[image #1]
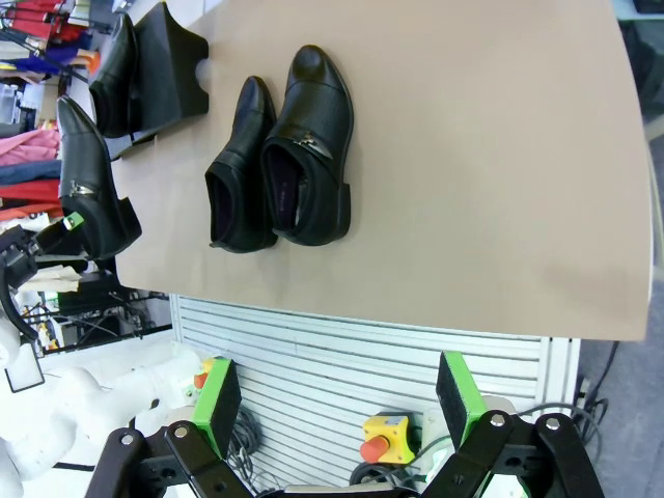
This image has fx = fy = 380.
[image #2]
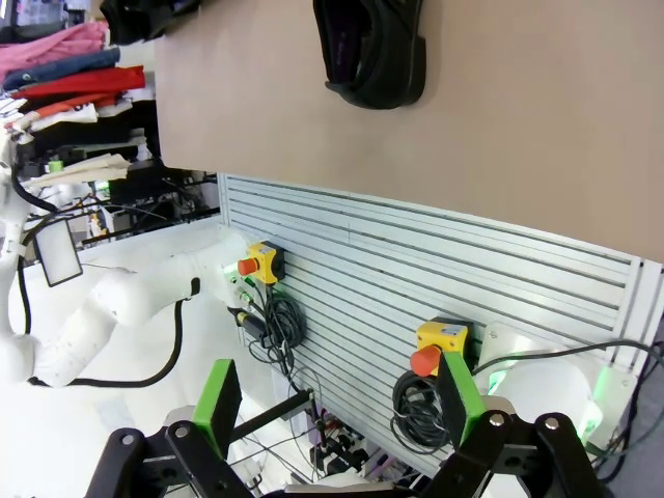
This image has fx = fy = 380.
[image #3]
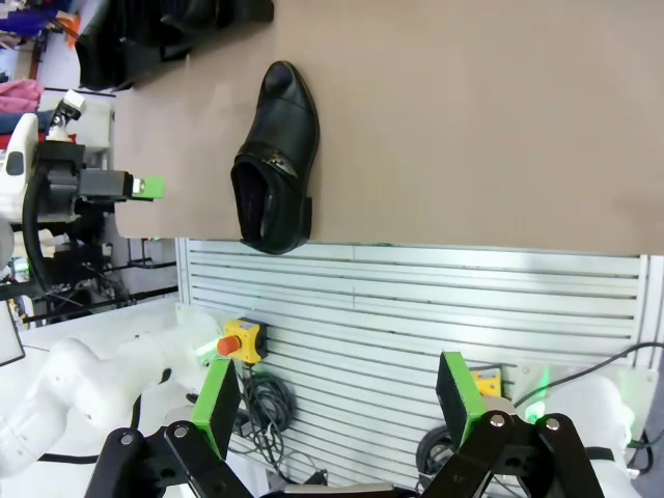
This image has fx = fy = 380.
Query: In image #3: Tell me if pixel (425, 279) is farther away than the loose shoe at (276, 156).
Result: Yes
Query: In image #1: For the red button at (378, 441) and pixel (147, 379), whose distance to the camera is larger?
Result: pixel (147, 379)
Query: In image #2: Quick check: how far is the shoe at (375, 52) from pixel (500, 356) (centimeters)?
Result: Looks like 43.7 centimetres.
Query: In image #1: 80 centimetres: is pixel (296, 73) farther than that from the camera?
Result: No
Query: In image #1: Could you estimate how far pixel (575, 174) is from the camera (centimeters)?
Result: Looks like 31.3 centimetres.
